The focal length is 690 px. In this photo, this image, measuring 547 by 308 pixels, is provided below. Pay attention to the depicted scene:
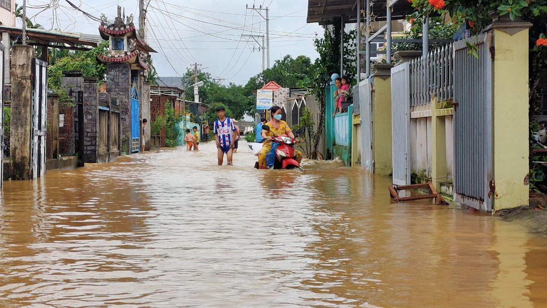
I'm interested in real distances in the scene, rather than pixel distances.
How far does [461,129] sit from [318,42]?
541 inches

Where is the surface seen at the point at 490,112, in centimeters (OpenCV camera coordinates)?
(237, -46, 751)

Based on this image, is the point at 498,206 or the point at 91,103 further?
the point at 91,103

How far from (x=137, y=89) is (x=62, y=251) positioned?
24.6m

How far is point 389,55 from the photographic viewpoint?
1341cm

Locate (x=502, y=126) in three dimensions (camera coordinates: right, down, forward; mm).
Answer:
(2497, -304, 7477)

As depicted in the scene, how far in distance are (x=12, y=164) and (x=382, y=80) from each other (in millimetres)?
7434

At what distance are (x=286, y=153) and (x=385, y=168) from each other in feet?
10.4

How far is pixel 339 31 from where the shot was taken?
804 inches

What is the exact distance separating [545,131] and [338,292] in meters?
6.31

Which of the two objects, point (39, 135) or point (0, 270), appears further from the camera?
point (39, 135)

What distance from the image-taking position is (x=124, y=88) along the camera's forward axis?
87.6ft

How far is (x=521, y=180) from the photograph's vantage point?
24.7ft

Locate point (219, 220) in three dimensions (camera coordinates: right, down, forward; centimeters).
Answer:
(-58, 72, 740)

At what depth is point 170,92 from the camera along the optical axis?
59.4 metres

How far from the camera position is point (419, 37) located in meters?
17.7

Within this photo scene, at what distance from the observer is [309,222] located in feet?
24.0

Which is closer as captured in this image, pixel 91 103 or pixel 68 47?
pixel 91 103

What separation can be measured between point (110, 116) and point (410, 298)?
774 inches

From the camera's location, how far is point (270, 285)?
4.32m

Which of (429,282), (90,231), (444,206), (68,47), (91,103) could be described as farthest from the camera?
(68,47)

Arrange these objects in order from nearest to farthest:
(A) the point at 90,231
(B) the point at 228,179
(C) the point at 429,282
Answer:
1. (C) the point at 429,282
2. (A) the point at 90,231
3. (B) the point at 228,179

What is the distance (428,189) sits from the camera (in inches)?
375
